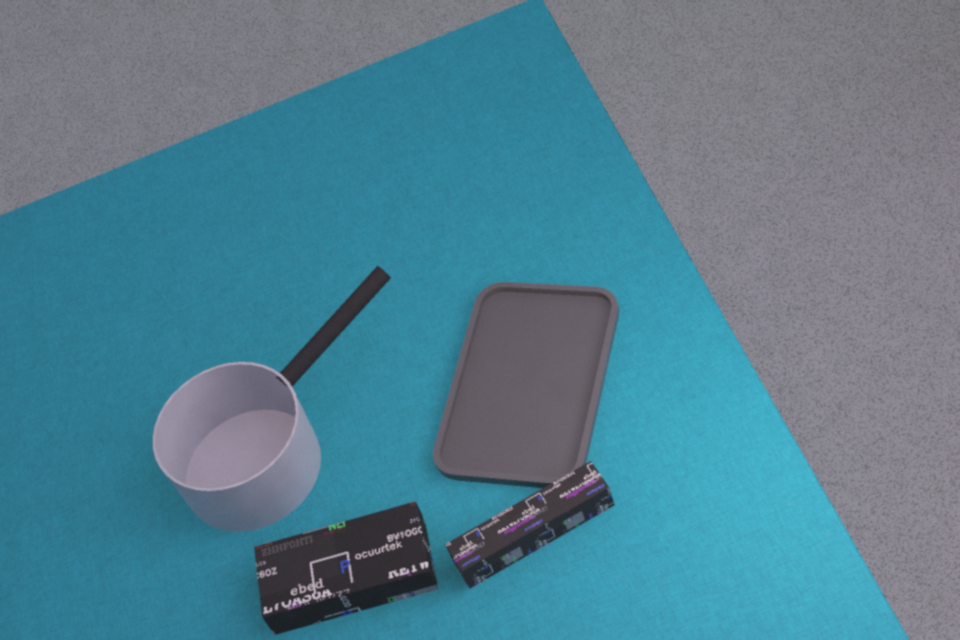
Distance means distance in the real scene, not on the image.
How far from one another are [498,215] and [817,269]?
2.891 feet

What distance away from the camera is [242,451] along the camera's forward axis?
1977 millimetres

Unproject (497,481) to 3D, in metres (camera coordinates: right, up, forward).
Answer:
(0.019, -0.178, 1.874)

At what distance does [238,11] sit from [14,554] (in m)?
1.806

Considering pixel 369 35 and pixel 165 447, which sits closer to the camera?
pixel 165 447

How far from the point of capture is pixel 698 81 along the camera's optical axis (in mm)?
3123

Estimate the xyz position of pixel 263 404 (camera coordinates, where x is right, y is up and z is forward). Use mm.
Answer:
(-255, -99, 1998)

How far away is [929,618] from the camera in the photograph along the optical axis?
94.77 inches

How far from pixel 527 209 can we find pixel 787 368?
2.525 ft

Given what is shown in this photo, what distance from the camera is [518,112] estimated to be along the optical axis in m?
2.212

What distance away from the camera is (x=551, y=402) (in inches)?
75.78

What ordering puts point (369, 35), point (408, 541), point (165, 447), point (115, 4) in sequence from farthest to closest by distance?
point (115, 4) → point (369, 35) → point (165, 447) → point (408, 541)

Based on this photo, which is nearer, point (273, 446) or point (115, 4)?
point (273, 446)

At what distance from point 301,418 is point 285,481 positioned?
0.236ft

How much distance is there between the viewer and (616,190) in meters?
2.096

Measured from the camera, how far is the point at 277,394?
1.967m

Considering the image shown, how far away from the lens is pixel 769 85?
10.100ft
